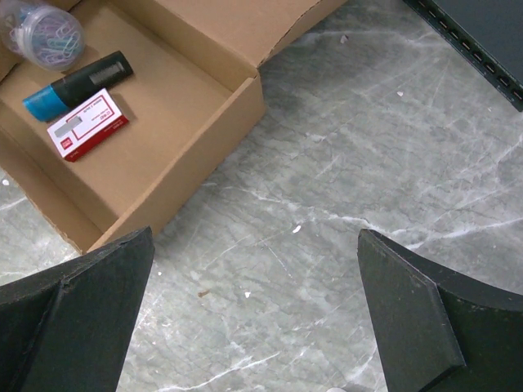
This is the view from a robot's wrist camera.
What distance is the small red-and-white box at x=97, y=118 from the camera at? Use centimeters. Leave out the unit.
33.1
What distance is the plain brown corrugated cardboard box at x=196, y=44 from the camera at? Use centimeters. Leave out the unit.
31.4
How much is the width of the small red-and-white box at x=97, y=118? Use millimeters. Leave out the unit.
41
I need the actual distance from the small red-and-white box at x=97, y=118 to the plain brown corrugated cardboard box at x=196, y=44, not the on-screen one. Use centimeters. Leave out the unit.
11.6
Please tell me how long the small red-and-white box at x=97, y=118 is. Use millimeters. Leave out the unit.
69
